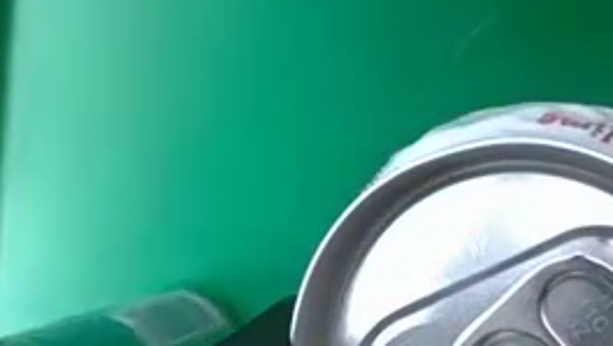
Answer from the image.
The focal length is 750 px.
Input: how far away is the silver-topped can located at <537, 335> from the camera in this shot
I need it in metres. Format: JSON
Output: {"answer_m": 0.077}
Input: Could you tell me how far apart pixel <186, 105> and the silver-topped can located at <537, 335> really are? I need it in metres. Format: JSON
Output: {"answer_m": 0.235}
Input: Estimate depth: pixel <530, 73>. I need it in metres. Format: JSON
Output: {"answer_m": 0.237}
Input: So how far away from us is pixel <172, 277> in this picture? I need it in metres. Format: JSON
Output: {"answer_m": 0.302}
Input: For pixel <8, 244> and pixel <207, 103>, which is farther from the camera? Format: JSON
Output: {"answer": "pixel <8, 244>"}
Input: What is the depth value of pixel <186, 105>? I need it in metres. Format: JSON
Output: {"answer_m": 0.298}
